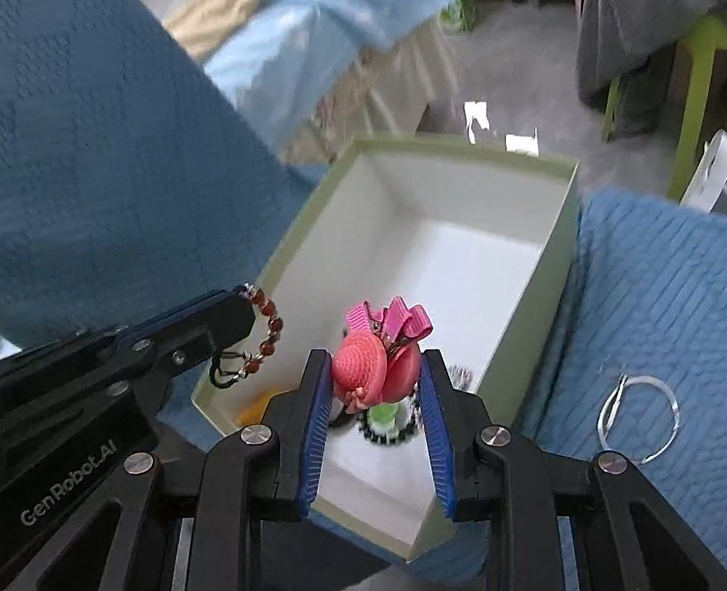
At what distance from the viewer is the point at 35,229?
250 mm

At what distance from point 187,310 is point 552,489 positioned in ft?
0.419

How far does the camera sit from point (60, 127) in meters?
0.252

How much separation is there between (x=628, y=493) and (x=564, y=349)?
0.223 meters

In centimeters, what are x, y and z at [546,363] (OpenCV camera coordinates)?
(13.2, 5.1, 25.9)

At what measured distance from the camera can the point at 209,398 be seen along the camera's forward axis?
25.3 cm

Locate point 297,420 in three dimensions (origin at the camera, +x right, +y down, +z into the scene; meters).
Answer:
(-0.015, 0.030, 0.088)

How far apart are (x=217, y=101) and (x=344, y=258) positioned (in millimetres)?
240

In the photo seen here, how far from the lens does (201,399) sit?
24.6 centimetres

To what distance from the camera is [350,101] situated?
1.987 feet

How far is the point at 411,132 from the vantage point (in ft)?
2.820

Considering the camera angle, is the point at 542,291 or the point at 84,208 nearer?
the point at 542,291

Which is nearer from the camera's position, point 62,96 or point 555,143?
point 62,96

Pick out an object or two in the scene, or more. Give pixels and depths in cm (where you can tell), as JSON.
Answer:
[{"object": "silver hoop", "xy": [638, 419]}, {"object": "pale green box", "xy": [564, 243]}, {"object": "bedspread", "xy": [724, 345]}, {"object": "green stool", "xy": [698, 90]}, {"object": "red bead bracelet", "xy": [268, 348]}, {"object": "pink hat-shaped hair clip", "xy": [367, 362], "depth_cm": 11.4}]

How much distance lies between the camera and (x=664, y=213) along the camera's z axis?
271 mm

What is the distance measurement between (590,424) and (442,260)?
188 mm

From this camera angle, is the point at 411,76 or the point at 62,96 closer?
the point at 62,96

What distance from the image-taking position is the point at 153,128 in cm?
33.0
